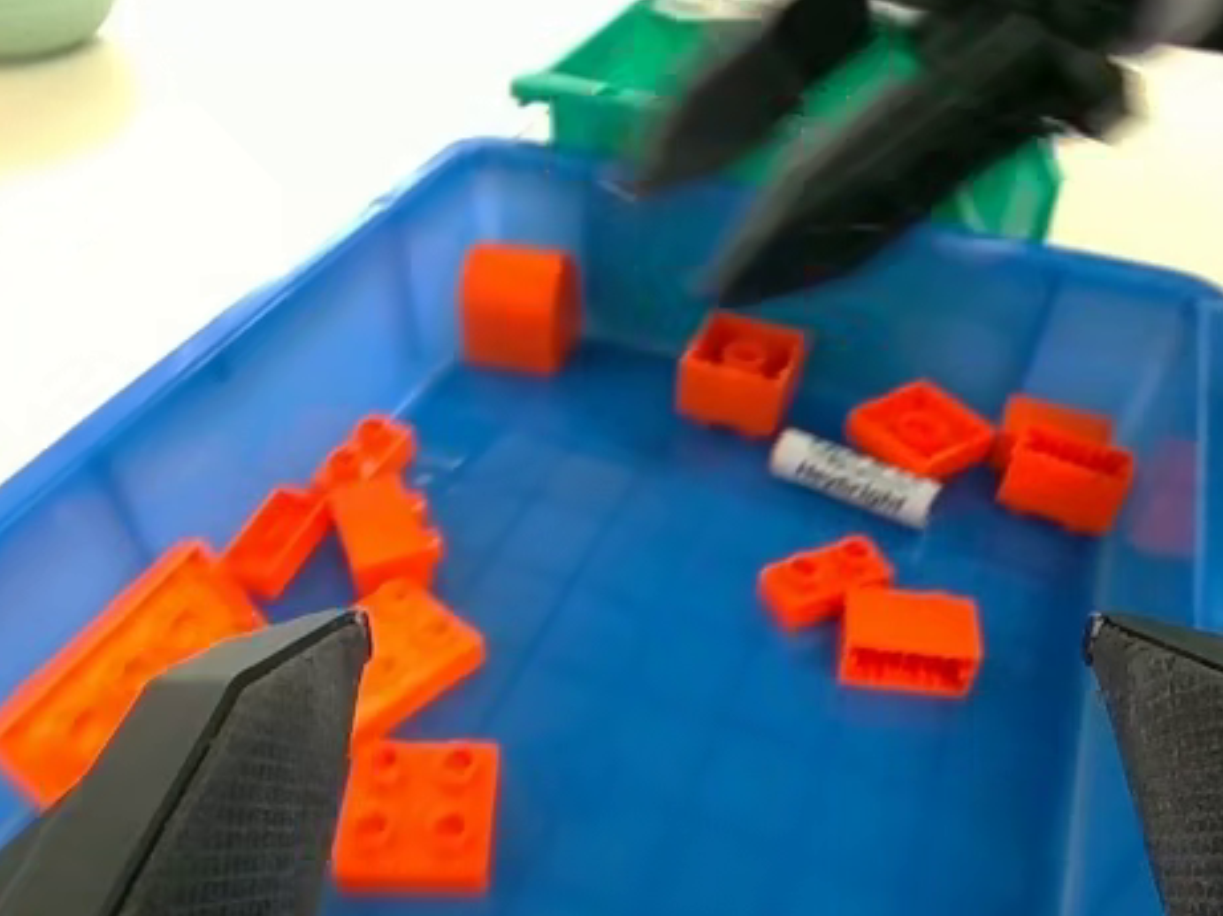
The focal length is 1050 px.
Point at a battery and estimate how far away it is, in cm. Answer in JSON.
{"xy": [855, 481], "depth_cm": 27.8}
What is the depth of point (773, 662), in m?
0.247
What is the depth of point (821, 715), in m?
0.237
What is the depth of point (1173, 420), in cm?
25.3
